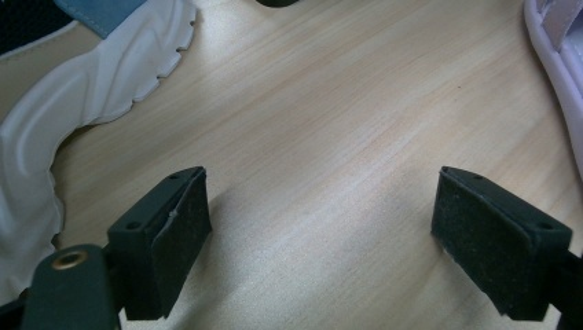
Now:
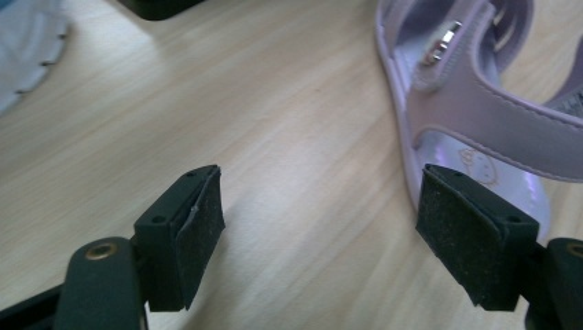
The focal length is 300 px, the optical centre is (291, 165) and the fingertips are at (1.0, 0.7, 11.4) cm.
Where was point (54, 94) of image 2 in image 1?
[187, 81]
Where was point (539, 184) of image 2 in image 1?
out of view
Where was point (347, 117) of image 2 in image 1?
[497, 119]
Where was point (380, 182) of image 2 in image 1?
[549, 198]
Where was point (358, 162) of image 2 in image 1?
[517, 173]
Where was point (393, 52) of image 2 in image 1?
[561, 45]
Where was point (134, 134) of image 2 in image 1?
[267, 124]
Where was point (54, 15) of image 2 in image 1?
[188, 2]
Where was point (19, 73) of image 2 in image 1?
[161, 59]
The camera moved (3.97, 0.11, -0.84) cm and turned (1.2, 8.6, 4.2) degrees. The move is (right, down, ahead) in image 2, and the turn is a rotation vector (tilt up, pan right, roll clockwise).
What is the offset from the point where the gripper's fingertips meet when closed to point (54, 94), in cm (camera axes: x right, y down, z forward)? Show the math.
In image 1: (187, 81)
Lens distortion: small
With the camera's turn undone = (187, 81) rotated by (-1.2, -8.6, -4.2) degrees = (128, 92)
Disparity in x = 128 - 54 = 74 px
Pixels from centre = 128 - 291 = -163 px
Depth = (focal length · move right - pixels from centre · move ahead) / disparity = (300 · 3.97 - (-163) · (-0.84)) / 74 = (1191 - 136.92) / 74 = 1054.08 / 74 = 14.2 cm
Right of the camera ≈ -11.4 cm
Down from the camera ≈ -3.4 cm
Offset = (right, down, depth) - fingertips = (-11.4, -3.4, 14.2) - (1.0, 0.7, 11.4) = (-12.4, -4.1, 2.8) cm
Would closing now pinch that exact spot? no
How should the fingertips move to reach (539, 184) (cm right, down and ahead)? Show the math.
In image 1: out of view, so can't triangulate
Estimated depth ≈ 13.4 cm
Right of the camera = (x - centre x) · depth / focal length = (539 - 291) · 13.4 / 300 = 11.1 cm
Down from the camera = (y - centre y) · depth / focal length = (184 - 165) · 13.4 / 300 = 0.8 cm
Offset = (right, down, depth) - fingertips = (11.1, 0.8, 13.4) - (1.0, 0.7, 11.4) = (10.1, 0.1, 2.0) cm
Would closing now pinch that exact spot? no
